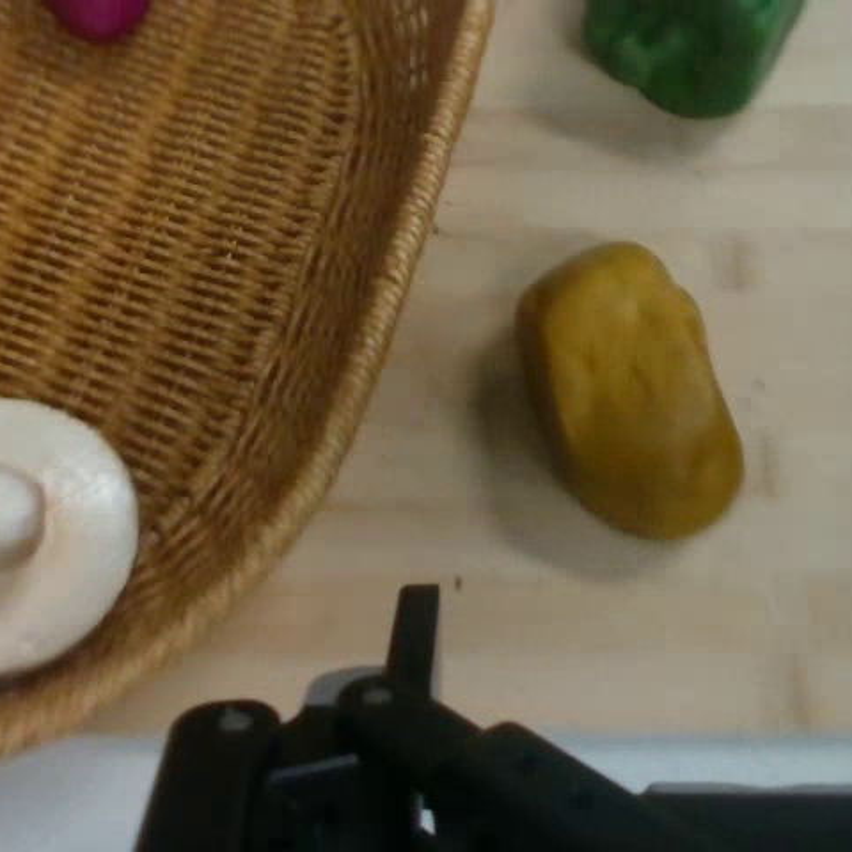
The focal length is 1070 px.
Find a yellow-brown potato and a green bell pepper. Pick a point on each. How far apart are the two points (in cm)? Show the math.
Yellow-brown potato: at (632, 393), depth ≈ 30.5 cm
Green bell pepper: at (691, 43), depth ≈ 35.3 cm
Offset across the image ≈ 11.8 cm
Depth offset = 35.3 - 30.5 = 4.8 cm
Straight-line distance = √(offset across the image² + depth offset²) = √(11.8² + 4.8²) = 12.7 cm
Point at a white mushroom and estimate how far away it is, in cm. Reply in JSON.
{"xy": [7, 535], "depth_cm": 25.5}
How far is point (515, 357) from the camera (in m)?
0.356
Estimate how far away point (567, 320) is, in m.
0.313
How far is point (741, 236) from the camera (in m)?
0.372
